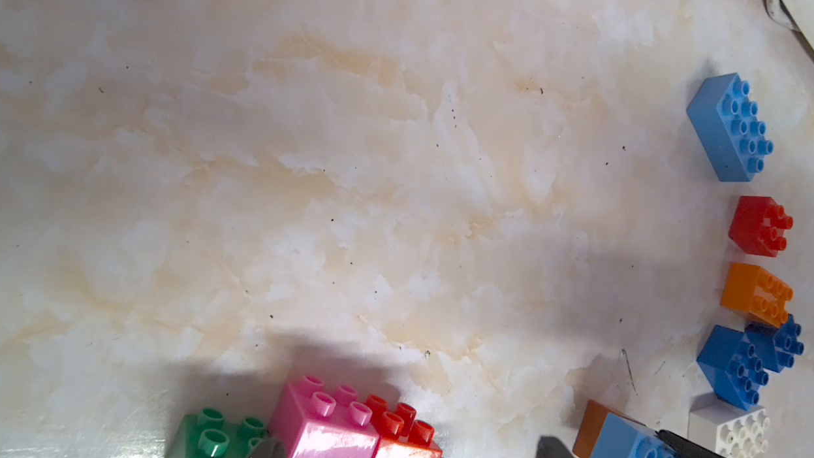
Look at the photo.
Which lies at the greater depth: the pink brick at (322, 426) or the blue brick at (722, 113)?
the blue brick
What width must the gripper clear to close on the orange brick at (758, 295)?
4.7 cm
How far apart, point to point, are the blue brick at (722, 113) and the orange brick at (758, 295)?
12.9 cm
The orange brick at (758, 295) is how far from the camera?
31.1 cm
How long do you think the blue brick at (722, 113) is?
7.0 cm
